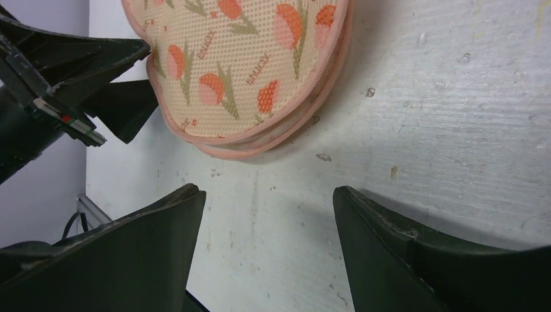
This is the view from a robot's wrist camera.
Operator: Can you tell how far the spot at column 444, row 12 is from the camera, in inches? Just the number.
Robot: 4.8
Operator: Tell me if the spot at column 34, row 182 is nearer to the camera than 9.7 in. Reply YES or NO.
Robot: NO.
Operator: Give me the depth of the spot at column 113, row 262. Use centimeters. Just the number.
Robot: 6.6
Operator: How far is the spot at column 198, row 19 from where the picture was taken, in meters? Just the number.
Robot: 0.207
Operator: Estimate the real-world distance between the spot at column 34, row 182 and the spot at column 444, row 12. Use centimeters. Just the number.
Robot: 73.0
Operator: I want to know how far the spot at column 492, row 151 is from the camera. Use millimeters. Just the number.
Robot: 111
